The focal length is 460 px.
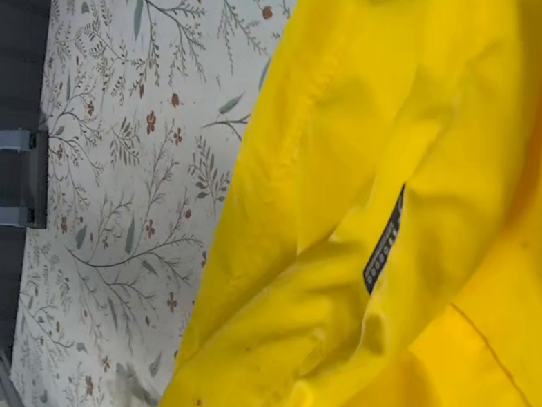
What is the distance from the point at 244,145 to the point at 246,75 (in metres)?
0.056

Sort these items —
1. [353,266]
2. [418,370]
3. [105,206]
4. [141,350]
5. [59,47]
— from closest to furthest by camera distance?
[418,370] → [353,266] → [141,350] → [105,206] → [59,47]

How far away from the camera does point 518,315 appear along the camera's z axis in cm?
12.0

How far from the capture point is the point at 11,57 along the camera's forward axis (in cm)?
64.5

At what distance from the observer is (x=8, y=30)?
63.5cm

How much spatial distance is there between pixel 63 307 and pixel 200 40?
34.0 centimetres

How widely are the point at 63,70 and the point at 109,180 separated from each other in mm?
175

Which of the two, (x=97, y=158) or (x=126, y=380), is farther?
(x=97, y=158)

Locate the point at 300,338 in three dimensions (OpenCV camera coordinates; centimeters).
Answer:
(1.4, 5.4, 19.9)

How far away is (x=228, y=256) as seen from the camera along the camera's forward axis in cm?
27.2

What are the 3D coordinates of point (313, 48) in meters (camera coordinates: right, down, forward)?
(0.022, -0.069, 0.228)

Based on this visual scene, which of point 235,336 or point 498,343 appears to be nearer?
point 498,343

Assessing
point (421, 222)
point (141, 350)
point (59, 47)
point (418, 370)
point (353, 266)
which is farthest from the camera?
point (59, 47)

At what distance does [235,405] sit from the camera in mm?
219

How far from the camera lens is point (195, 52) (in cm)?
34.7

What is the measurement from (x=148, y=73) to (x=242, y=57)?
13.1 centimetres

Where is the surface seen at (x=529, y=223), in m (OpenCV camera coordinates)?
(0.071, 0.005, 0.118)

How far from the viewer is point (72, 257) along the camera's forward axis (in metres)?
0.530

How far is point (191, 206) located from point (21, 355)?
0.449 metres

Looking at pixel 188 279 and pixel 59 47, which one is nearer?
pixel 188 279

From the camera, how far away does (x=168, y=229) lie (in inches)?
14.56

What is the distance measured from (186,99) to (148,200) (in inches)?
3.45

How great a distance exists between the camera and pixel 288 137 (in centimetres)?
24.3
